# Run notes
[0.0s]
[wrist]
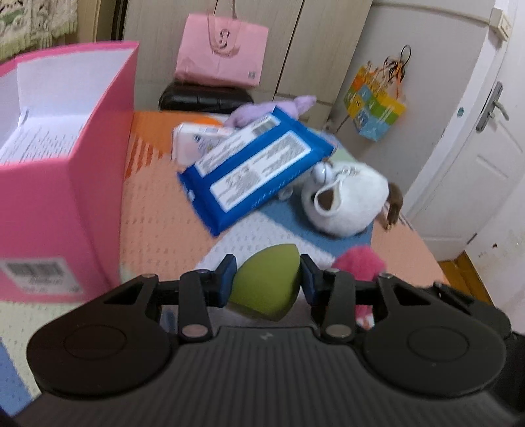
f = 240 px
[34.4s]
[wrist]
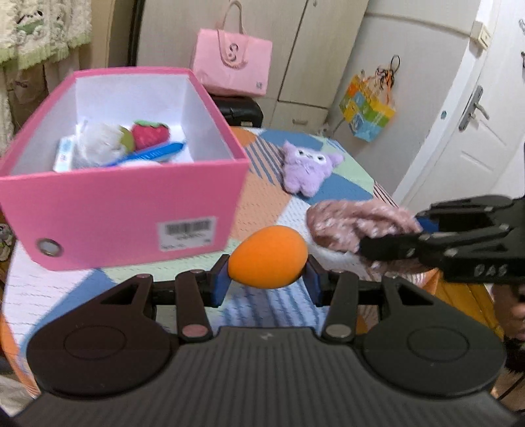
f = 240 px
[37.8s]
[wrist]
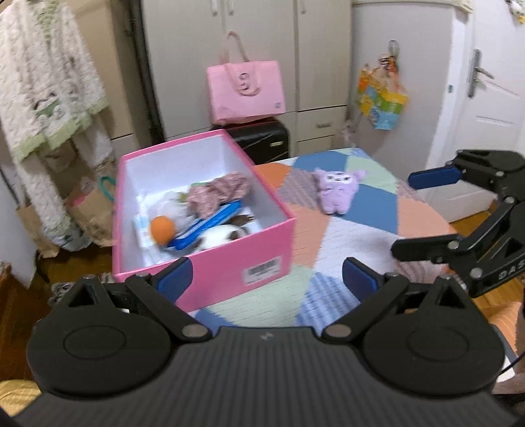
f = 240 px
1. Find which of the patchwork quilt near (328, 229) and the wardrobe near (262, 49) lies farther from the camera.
the wardrobe
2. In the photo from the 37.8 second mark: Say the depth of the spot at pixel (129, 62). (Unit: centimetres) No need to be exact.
96cm
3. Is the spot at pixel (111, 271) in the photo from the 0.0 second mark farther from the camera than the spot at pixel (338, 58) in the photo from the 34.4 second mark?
no
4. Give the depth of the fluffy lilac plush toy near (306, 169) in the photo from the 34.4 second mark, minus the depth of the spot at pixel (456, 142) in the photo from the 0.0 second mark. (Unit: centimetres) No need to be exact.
-30cm
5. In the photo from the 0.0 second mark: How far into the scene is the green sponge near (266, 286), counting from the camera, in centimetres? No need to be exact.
13cm
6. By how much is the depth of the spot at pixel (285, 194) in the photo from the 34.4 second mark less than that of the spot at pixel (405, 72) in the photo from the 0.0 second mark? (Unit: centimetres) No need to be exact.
40cm
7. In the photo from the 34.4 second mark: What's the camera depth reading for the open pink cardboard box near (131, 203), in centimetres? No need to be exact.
15cm
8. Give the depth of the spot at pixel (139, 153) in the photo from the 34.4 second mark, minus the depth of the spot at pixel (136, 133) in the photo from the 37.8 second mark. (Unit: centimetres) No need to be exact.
-89cm
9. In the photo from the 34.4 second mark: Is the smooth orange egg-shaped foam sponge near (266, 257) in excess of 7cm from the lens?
yes
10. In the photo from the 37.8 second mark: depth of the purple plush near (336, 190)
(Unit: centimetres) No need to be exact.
42cm
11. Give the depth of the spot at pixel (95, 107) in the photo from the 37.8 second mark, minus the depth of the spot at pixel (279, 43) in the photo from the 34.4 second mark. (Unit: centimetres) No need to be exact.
-16cm
